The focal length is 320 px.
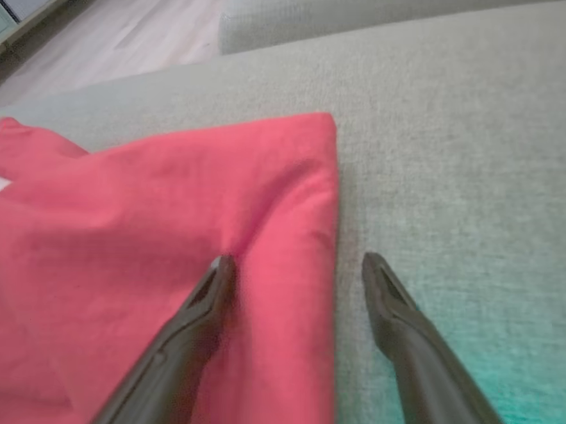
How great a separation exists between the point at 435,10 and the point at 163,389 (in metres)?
0.452

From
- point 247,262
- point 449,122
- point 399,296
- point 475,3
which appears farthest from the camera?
point 475,3

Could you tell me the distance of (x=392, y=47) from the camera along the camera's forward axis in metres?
0.189

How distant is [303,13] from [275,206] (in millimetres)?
387

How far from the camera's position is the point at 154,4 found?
1.836 meters

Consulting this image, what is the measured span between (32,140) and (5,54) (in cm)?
256.7

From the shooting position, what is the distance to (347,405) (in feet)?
0.258

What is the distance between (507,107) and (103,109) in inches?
10.30

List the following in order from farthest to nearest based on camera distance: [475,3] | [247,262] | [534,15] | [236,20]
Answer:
1. [236,20]
2. [475,3]
3. [534,15]
4. [247,262]

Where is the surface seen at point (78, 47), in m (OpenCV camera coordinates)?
(-1.085, -0.872, 1.754)

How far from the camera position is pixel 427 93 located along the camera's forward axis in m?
0.148

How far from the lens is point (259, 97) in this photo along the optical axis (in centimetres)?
18.9

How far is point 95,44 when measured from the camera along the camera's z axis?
1.693 metres

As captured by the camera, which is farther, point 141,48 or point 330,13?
point 141,48

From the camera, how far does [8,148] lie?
17.2cm

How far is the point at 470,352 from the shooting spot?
7.8 cm

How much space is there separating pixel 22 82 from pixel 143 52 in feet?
2.654

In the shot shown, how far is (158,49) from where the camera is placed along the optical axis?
138.5 cm

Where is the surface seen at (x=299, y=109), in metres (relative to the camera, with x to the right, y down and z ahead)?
(0.009, -0.052, 0.167)

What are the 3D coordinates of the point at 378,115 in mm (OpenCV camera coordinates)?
(44, -44, 147)

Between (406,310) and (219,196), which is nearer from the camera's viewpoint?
(406,310)

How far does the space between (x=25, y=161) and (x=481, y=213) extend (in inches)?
8.13

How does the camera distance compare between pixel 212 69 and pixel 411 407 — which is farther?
pixel 212 69
